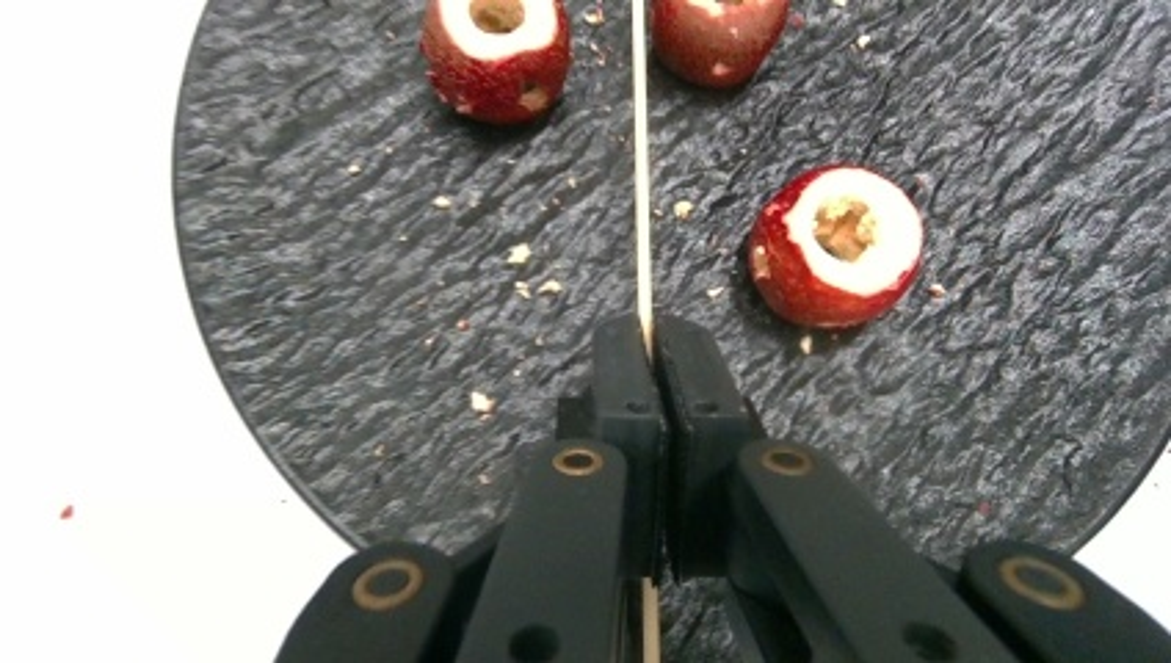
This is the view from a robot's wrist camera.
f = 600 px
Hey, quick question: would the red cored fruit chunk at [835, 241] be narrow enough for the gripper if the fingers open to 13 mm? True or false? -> False
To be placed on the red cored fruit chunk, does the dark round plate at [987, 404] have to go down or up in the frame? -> up
